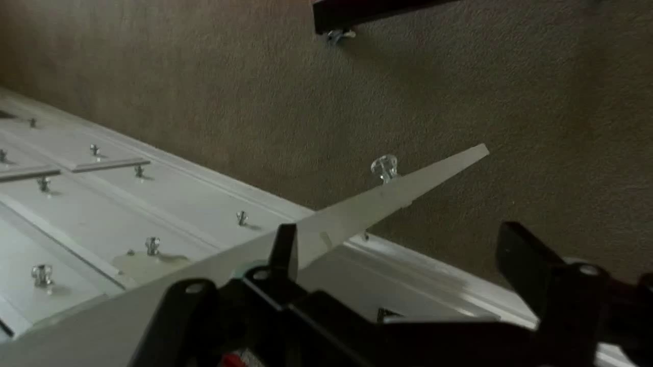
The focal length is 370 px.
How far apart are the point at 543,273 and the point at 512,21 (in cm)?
81.7

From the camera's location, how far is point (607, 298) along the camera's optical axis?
3.92 inches

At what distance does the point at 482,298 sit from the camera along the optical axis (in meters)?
0.86

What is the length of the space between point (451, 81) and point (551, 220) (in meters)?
0.38

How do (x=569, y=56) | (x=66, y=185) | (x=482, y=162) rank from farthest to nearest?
(x=66, y=185) → (x=482, y=162) → (x=569, y=56)

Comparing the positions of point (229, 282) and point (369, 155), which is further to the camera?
point (369, 155)

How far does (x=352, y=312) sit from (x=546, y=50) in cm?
85.7

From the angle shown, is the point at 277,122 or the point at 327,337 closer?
the point at 327,337

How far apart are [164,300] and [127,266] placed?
723 millimetres

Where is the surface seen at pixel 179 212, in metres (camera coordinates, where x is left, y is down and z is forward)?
(0.395, 0.069, 0.991)

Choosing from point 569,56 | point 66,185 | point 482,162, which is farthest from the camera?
point 66,185

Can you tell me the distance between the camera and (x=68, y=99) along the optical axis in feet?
5.83

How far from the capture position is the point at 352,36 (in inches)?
38.41

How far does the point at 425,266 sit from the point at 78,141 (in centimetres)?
129.2

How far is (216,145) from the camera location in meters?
1.32

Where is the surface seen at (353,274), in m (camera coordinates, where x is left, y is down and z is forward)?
(-0.062, 0.222, 0.941)

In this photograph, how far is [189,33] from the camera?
4.198 feet

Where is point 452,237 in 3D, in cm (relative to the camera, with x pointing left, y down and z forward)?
(-31.2, 12.9, 94.4)

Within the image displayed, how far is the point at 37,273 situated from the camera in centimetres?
61.7

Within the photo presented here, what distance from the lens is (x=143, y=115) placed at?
150.1cm

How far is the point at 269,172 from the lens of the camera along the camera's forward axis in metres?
1.22

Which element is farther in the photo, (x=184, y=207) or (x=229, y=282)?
(x=184, y=207)

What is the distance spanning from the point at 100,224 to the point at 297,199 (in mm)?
537
